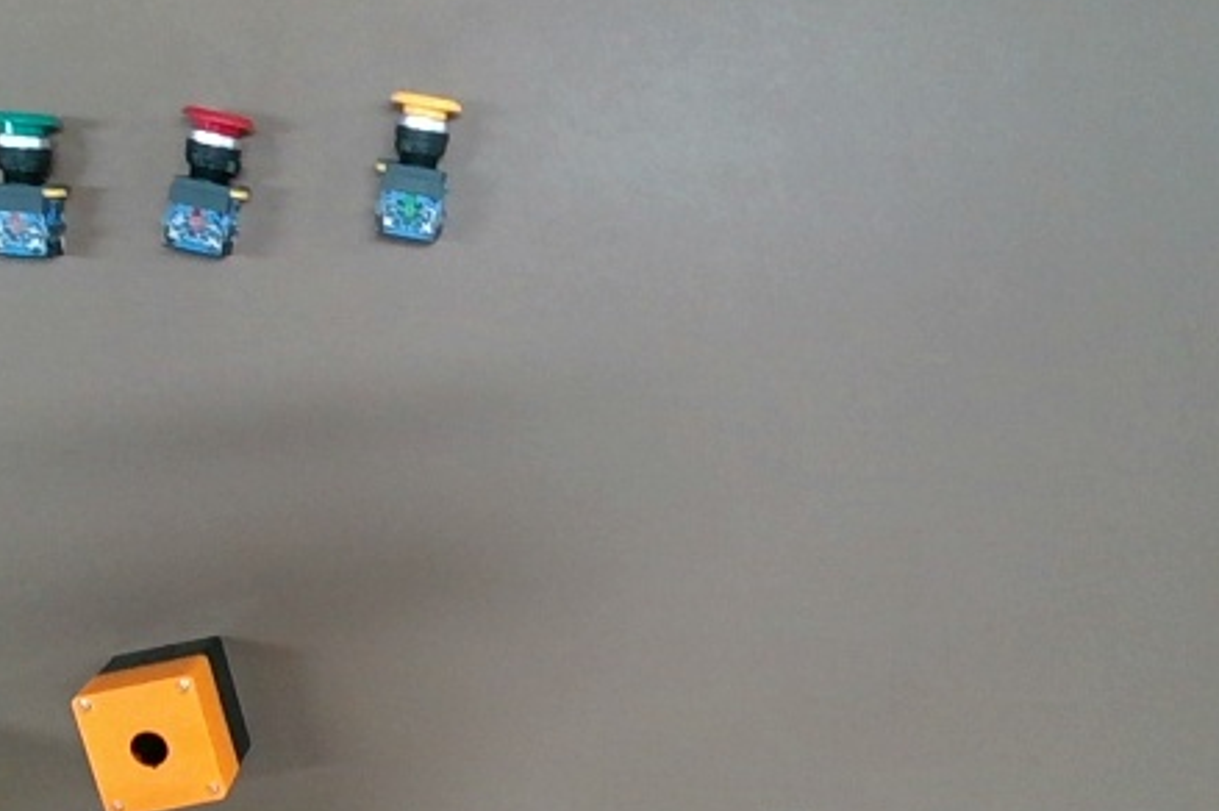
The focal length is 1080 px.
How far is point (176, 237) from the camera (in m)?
0.589
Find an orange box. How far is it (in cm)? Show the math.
Pixel: (159, 720)
Opposite edges: (83, 749), (239, 710)
Size in the image = √((239 - 83)² + (749 - 710)²) = 161 px
Real size ≈ 8.9 cm
Distance from the camera = focal length × real size / size in the image = 1080 × 8.9 / 161 = 59.7 cm
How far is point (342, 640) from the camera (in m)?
0.663
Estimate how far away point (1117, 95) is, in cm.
60.1
